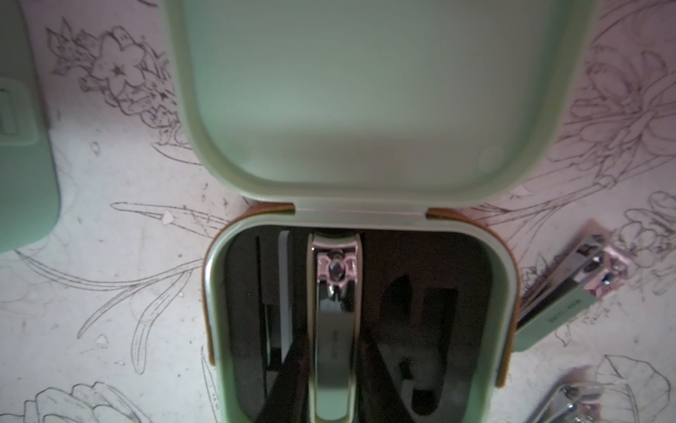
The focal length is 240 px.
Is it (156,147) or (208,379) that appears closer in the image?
(156,147)

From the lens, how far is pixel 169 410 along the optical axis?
12.5 centimetres

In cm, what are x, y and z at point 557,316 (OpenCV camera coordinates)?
(8.9, 4.0, 9.3)

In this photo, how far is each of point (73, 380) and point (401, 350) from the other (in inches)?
6.68

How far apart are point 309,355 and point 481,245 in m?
0.070

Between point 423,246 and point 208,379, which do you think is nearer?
point 423,246

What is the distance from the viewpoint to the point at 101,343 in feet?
0.386

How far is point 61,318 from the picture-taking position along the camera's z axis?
0.115 metres

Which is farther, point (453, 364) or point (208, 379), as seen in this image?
point (208, 379)

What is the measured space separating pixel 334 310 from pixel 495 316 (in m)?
0.058

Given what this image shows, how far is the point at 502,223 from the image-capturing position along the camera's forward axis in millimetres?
94

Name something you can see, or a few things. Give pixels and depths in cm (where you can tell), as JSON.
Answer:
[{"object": "loose clipper", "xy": [570, 293], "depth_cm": 8.9}, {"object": "dull black insert", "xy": [421, 293], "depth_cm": 8.9}, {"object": "open case", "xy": [365, 109]}]

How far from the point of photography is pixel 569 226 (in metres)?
0.093

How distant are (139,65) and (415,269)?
0.123 meters

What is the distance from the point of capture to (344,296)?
0.084 meters

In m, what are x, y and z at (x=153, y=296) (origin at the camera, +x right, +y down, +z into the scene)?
(-0.083, 0.039, 0.110)

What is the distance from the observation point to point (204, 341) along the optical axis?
0.374 ft

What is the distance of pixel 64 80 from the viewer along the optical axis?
0.294ft
